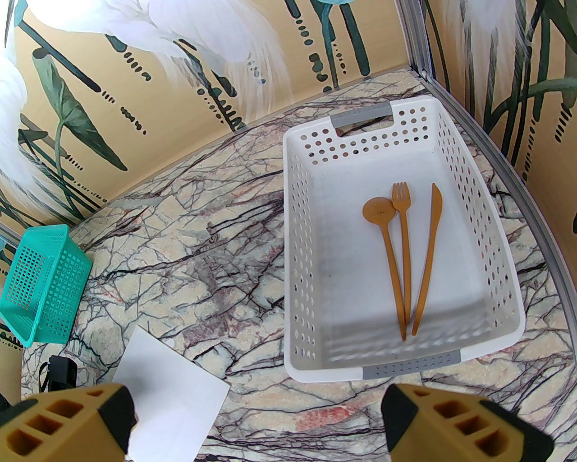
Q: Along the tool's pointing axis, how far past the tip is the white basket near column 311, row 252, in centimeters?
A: About 24.0 cm along the axis.
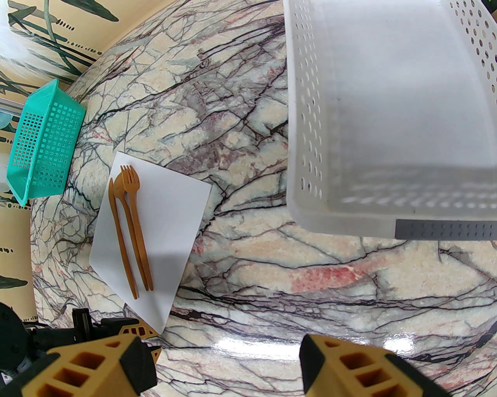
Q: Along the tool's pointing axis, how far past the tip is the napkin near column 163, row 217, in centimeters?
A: About 21.1 cm along the axis.
